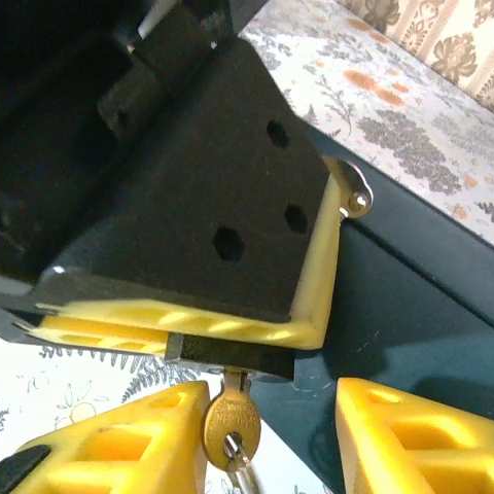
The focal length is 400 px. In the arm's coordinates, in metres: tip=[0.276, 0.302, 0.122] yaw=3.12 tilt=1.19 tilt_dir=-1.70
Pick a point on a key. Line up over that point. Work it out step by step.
Key: pixel (231, 416)
Going straight down, the gripper lands at: (274, 399)
Offset right in the picture ≈ -0.011 m
Offset up in the picture ≈ -0.007 m
Picture right, in the arm's axes = (cos(yaw), sin(yaw)) = (cos(3.12), sin(3.12)) = (-1.000, 0.022)
Picture up, in the arm's axes = (-sin(yaw), cos(yaw)) = (-0.022, -1.000)
Move = offset right * picture right + offset up * picture up = -0.011 * (-1.000, 0.022) + (-0.007) * (-0.022, -1.000) = (0.011, 0.007) m
Target = tip + move = (0.276, 0.302) + (0.011, 0.007) = (0.287, 0.309) m
Distance to move = sqrt(0.011^2 + 0.007^2) = 0.013 m
Lined up to begin with (within 0.02 m)? 0.013 < 0.02, so yes
